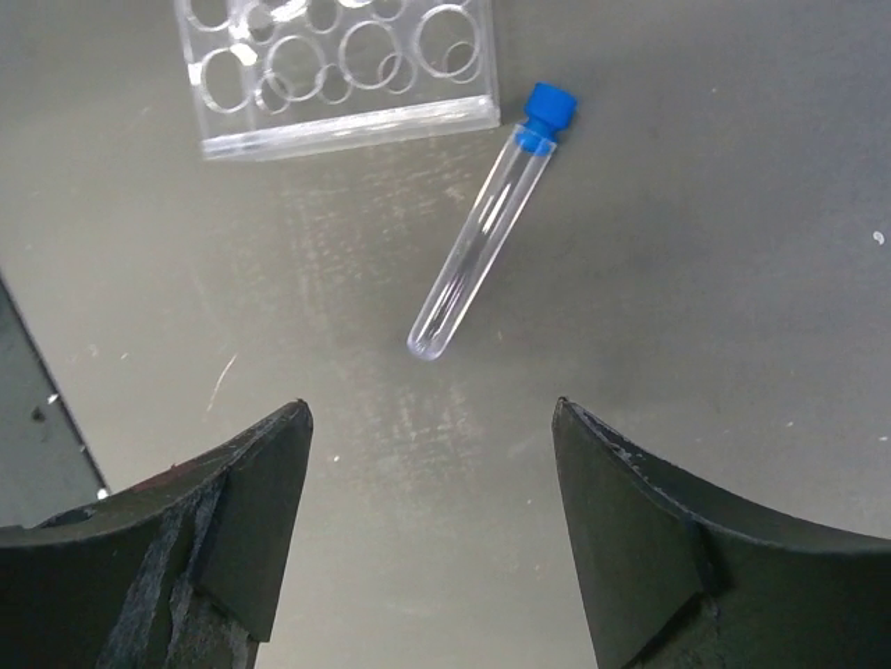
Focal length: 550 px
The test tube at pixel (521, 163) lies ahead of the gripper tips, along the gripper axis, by 62 millimetres.
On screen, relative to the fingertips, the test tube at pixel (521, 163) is higher.
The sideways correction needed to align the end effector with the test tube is 26 millimetres right.
